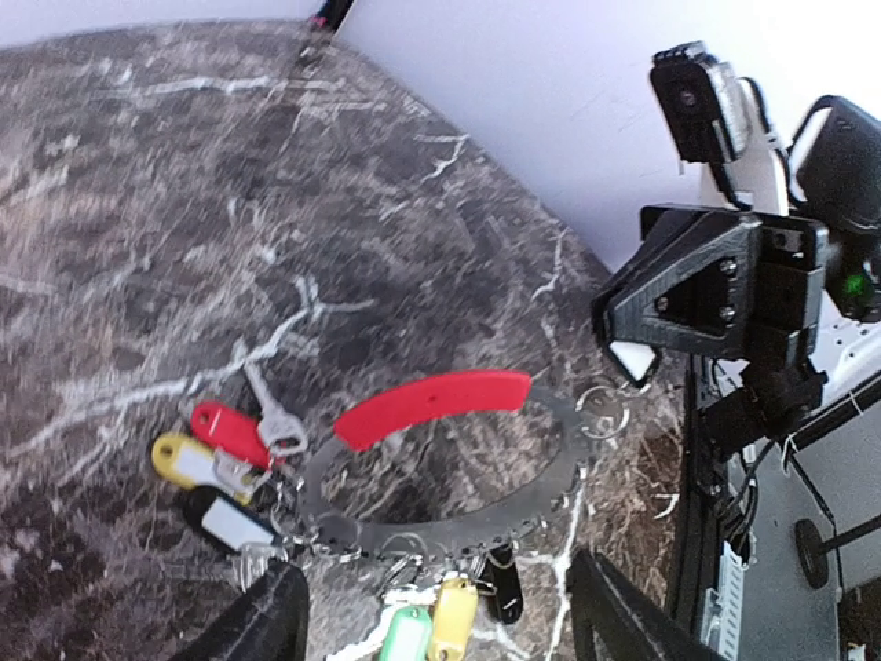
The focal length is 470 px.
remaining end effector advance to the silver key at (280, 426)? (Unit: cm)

About 11.8 centimetres along the axis.

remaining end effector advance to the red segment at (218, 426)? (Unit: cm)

About 10.0 centimetres along the axis.

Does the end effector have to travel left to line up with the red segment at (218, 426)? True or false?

true

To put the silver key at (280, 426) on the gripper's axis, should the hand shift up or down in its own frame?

For pointing at the silver key at (280, 426), the required vertical shift in the gripper frame is down.

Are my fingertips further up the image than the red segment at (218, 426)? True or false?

False.

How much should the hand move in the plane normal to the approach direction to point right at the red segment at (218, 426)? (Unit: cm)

It's 9.9 centimetres to the left and 3.2 centimetres down.

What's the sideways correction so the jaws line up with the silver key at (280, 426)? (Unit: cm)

About 7.5 centimetres to the left, I think.

